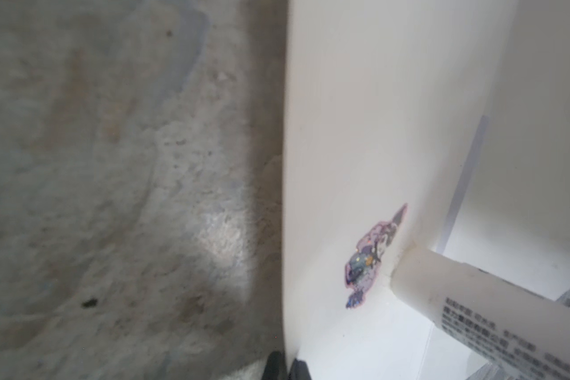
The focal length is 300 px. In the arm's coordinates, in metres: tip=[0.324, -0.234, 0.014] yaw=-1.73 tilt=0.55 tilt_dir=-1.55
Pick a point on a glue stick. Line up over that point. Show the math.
Glue stick: at (489, 307)
Spot straight below the gripper: (265, 351)
Error right in the picture ≈ 0.062 m
Error up in the picture ≈ 0.015 m
Picture right, in the arm's axes = (cos(yaw), sin(yaw)) = (cos(-1.73), sin(-1.73)) = (-0.159, -0.987)
Picture up, in the arm's axes = (-sin(yaw), cos(yaw)) = (0.987, -0.159)
Move = error right × picture right + error up × picture up = 0.062 × (-0.159, -0.987) + 0.015 × (0.987, -0.159) = (0.005, -0.064) m
New position = tip + move = (0.324, -0.234) + (0.005, -0.064) = (0.329, -0.298) m
Length of the move = √(0.005² + (-0.064)²) = 0.064 m
Lined up before the move (within 0.02 m)? 0.064 ≥ 0.02, so no
